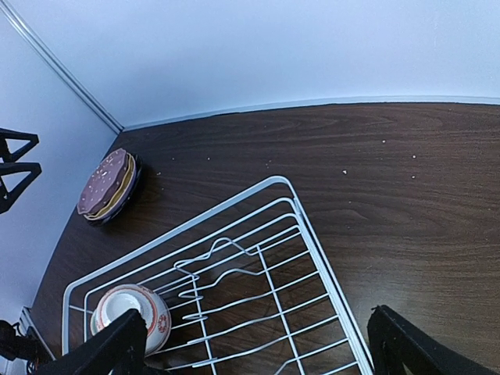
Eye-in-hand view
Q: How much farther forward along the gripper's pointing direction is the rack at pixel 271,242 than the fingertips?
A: 250 mm
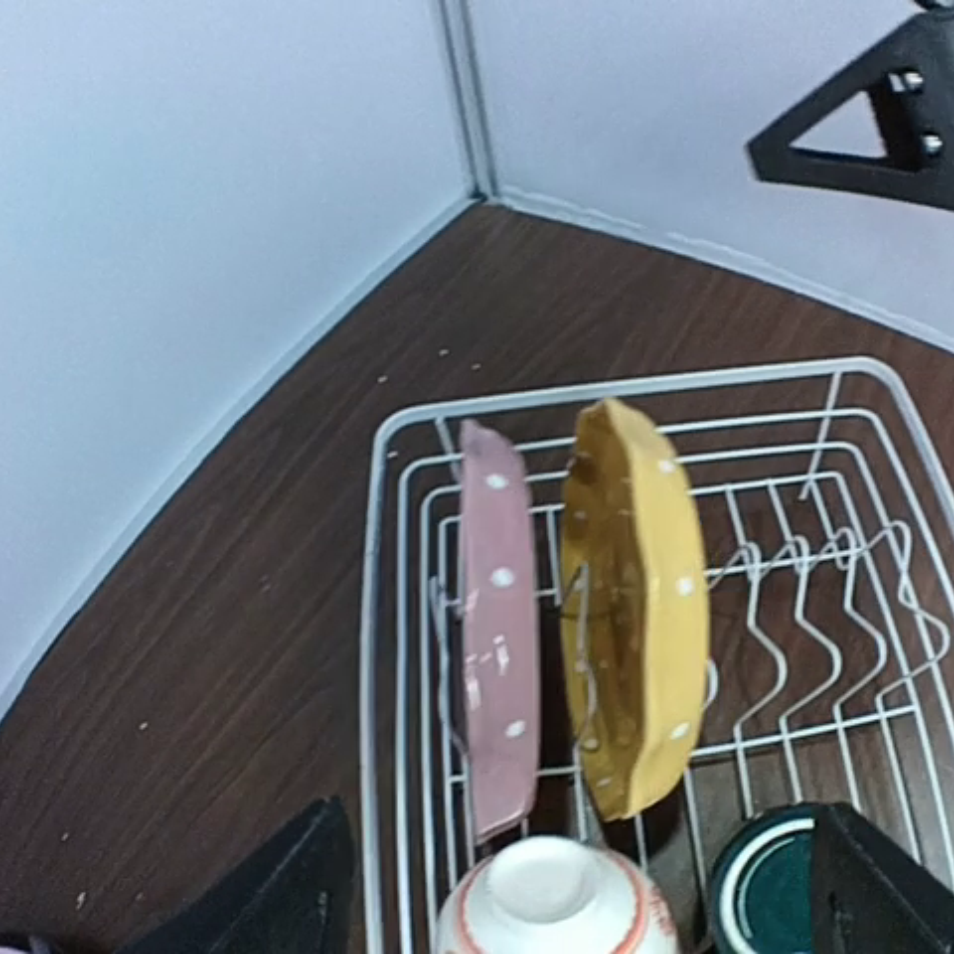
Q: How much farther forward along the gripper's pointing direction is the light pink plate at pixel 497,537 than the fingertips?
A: 142 mm
